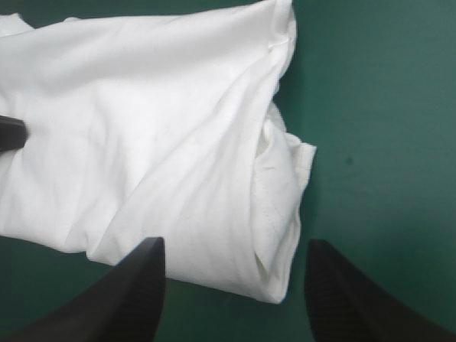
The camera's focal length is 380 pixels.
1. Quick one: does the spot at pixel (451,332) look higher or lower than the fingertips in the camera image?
In the camera image, the spot at pixel (451,332) appears lower than the fingertips.
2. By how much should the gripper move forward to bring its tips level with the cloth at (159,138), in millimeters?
Around 157 millimeters forward.
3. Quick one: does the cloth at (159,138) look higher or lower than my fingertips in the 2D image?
The cloth at (159,138) is higher in the 2D image.
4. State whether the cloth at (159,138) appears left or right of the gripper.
Easy: left.
